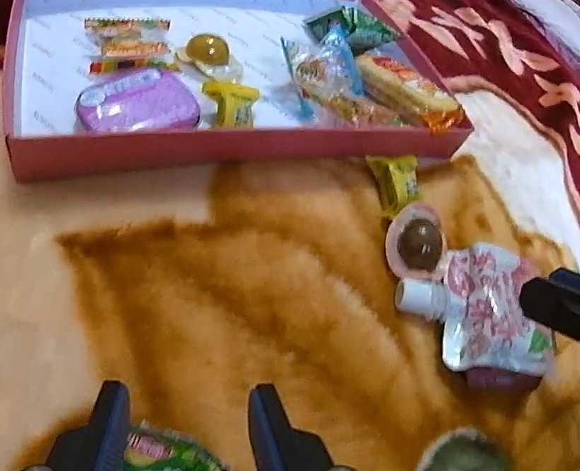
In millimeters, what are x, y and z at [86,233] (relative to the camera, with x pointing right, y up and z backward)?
(-88, 2, -175)

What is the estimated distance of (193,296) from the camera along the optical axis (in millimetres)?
178

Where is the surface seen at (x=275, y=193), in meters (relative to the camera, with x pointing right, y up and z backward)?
(-0.007, 0.022, -0.222)

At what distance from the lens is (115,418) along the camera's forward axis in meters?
0.089

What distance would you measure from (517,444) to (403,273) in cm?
11.8

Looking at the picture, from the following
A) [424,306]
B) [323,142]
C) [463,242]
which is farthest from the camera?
[463,242]

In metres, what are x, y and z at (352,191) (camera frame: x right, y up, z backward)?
(0.035, 0.025, -0.243)

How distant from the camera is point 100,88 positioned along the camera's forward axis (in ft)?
0.644

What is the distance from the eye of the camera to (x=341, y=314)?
0.199 metres

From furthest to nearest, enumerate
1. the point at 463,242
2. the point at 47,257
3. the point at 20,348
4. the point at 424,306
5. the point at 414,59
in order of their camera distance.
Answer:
the point at 414,59
the point at 463,242
the point at 424,306
the point at 47,257
the point at 20,348

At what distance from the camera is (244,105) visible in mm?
219

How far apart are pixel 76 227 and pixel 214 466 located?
0.118 m

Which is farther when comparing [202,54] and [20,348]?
[202,54]

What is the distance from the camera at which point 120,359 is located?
0.152 m

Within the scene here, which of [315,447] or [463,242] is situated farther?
[463,242]

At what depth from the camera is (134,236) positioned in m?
0.182

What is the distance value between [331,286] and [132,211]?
99mm

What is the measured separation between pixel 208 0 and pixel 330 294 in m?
0.244

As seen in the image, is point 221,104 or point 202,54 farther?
point 202,54

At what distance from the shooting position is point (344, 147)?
0.238 meters

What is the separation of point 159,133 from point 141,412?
116 millimetres

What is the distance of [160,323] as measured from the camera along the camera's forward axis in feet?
0.545

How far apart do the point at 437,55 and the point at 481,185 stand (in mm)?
168
